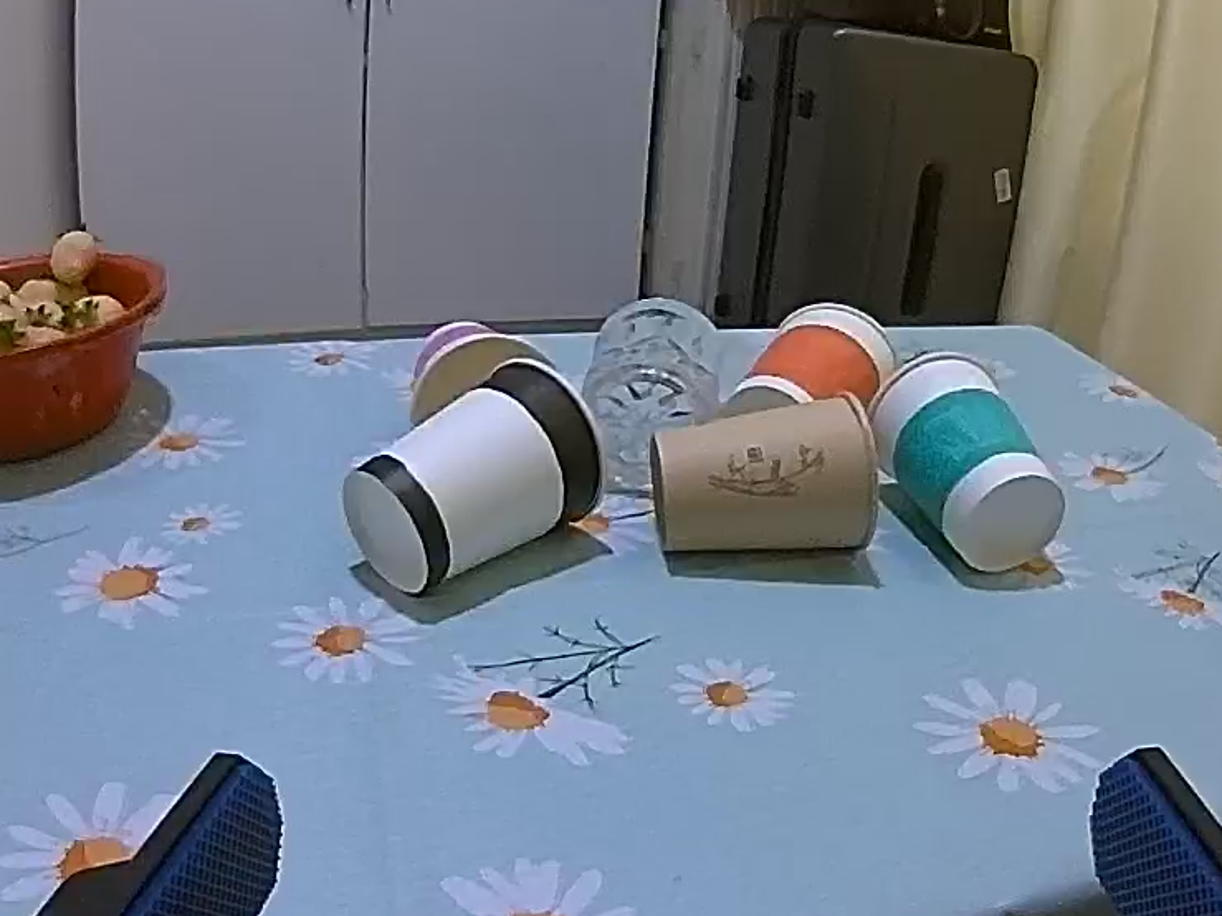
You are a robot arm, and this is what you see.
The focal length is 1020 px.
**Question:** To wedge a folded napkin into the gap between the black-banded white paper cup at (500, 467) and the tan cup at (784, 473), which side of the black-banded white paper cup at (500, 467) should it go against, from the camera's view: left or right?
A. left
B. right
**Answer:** B

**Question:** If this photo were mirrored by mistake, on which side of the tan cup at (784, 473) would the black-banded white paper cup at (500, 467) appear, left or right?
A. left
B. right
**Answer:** B

